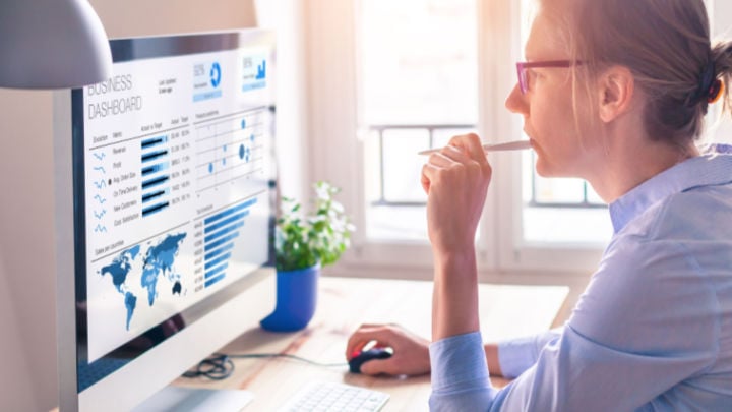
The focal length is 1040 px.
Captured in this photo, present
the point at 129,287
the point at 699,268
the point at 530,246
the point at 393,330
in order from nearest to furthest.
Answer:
the point at 699,268 → the point at 129,287 → the point at 393,330 → the point at 530,246

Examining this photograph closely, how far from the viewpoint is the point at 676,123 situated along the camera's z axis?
4.20ft

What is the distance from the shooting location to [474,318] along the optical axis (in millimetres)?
1384

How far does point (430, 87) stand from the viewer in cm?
325

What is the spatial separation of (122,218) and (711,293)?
74 cm

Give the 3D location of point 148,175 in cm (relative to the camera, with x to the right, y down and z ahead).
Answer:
(-30, -4, 143)

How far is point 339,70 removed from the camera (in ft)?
10.6

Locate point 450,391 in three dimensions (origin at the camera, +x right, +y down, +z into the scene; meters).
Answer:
(0.11, 0.24, 1.34)

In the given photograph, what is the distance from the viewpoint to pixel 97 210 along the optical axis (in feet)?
4.30

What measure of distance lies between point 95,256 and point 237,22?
1389mm

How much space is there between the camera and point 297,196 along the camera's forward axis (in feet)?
10.5

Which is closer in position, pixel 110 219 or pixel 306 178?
pixel 110 219

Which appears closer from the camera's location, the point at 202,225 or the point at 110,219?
the point at 110,219

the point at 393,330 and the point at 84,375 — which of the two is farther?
the point at 393,330

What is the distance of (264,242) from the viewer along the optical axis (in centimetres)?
191

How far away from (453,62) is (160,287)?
1.87 metres

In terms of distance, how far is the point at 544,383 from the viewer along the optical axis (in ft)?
4.00

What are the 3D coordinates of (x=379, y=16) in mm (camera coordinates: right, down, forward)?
(43, -587, 3238)

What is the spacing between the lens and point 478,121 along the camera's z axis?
3.15 metres

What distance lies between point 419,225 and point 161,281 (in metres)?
1.92

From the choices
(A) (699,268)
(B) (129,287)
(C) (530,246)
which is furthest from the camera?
(C) (530,246)

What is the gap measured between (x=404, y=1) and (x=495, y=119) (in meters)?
0.47

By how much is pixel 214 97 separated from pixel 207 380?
18.7 inches
